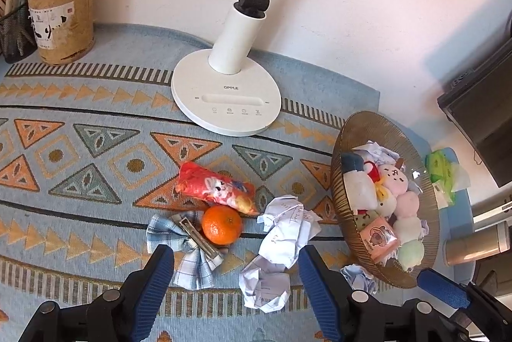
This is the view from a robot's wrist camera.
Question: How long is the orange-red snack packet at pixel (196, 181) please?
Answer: 7.8 cm

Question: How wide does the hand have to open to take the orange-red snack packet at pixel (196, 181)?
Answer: 2.9 cm

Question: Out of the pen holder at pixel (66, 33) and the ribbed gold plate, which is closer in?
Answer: The pen holder

